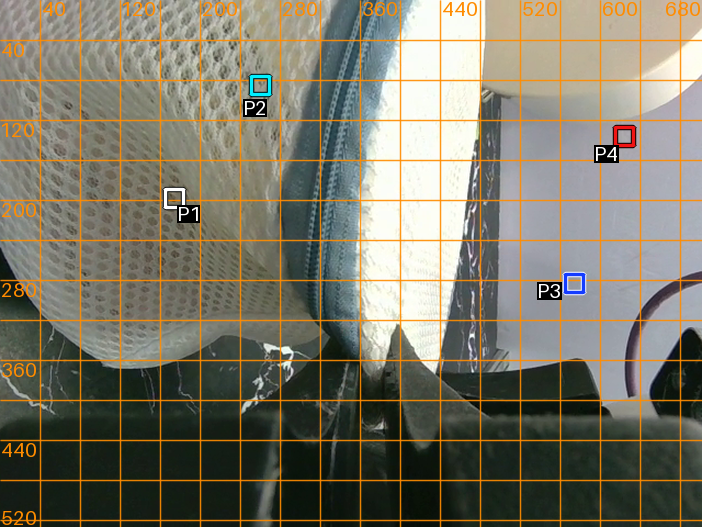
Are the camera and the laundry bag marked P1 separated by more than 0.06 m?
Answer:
Yep
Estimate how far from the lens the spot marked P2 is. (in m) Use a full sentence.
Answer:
The picture puts the spot marked P2 at a depth of 0.096 m.
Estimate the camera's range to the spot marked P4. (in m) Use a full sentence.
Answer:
The picture puts the spot marked P4 at a depth of 0.632 m.
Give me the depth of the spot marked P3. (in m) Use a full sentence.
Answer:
From where the picture was taken, the spot marked P3 is about 0.721 m away.
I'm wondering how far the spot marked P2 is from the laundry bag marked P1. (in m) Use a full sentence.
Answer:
The 3D distance between the laundry bag marked P1 and the spot marked P2 comes to 0.046 m.
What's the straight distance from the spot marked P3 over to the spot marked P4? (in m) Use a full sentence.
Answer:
The vector from the spot marked P3 to the spot marked P4 has a length of 0.227 m.
